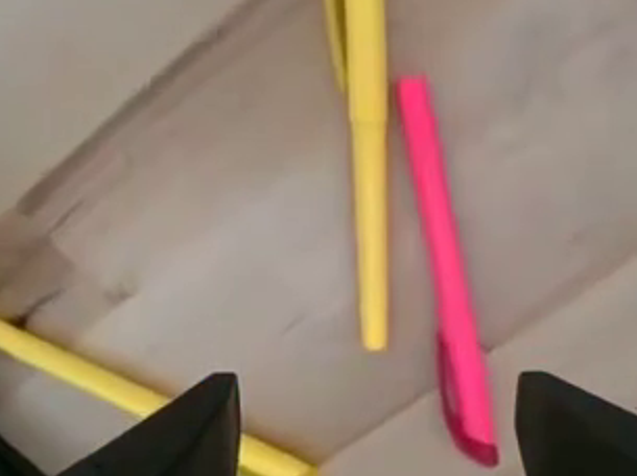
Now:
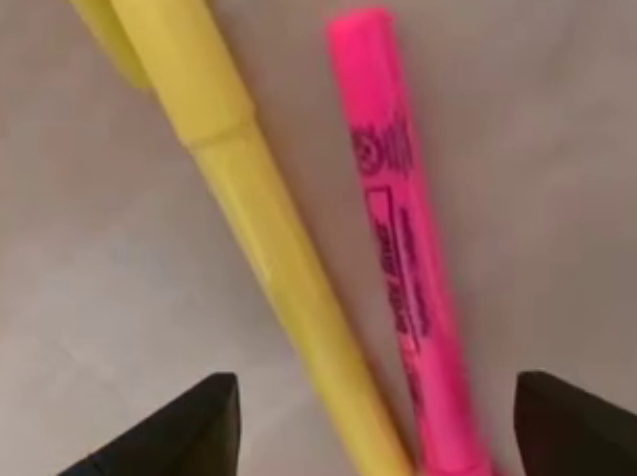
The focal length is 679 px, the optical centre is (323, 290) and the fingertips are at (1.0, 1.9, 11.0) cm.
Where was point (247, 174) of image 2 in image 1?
[374, 147]
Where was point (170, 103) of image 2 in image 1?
[354, 101]
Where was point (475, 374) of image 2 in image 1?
[467, 261]
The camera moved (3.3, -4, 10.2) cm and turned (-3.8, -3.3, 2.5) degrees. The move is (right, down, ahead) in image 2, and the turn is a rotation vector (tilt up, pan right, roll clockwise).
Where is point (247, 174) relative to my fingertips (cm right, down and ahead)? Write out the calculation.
Same point in image 1: (374, 147)
Lens distortion: small
Corrected for the turn = (374, 147) rotated by (3.8, 3.3, -2.5) degrees = (407, 95)
Shift in x = 407 - 247 = 160 px
Pixels from centre = 407 - 323 = 84 px
Depth = (focal length * move right - pixels from centre * move ahead) / shift = (679 * 3.3 - 84 * 10.2) / 160 = (2240.7 - 856.8) / 160 = 1383.9 / 160 = 8.6 cm
Right of the camera = (x - centre x) * depth / focal length = (247 - 323) * 8.6 / 679 = -1.0 cm
Down from the camera = (y - centre y) * depth / focal length = (174 - 290) * 8.6 / 679 = -1.5 cm
From the fingertips = (right, down, depth) - fingertips = (-1.0, -1.5, 8.6) - (1.0, 1.9, 11.0) = (-2.0, -3.4, -2.4) cm
Between the fingers? no
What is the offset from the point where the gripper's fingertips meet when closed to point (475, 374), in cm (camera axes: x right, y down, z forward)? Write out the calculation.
Same point in image 1: (467, 261)
Lens distortion: small
Corrected for the turn = (467, 261) rotated by (3.8, 3.3, -2.5) degrees = (507, 208)
Shift in y = 208 - 374 = -166 px
Pixels from centre = 208 - 290 = -82 px
Depth = (focal length * move down - pixels from centre * move ahead) / shift = (679 * (-4) - (-82) * 10.2) / (-166) = (-2716 - (-836.4)) / (-166) = -1879.6 / (-166) = 11.3 cm
Right of the camera = (x - centre x) * depth / focal length = (475 - 323) * 11.3 / 679 = 2.5 cm
Down from the camera = (y - centre y) * depth / focal length = (374 - 290) * 11.3 / 679 = 1.4 cm
From the fingertips = (right, down, depth) - fingertips = (2.5, 1.4, 11.3) - (1.0, 1.9, 11.0) = (1.5, -0.5, 0.3) cm
Between the fingers? maybe
